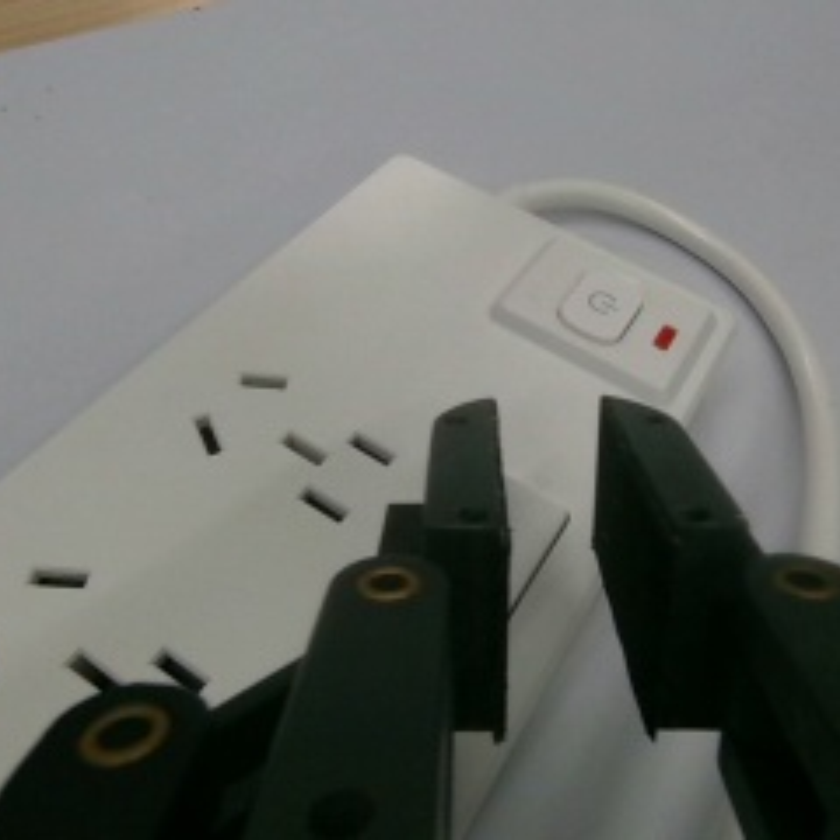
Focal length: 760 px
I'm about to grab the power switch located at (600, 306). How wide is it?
0.5 in

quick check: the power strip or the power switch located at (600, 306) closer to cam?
the power strip

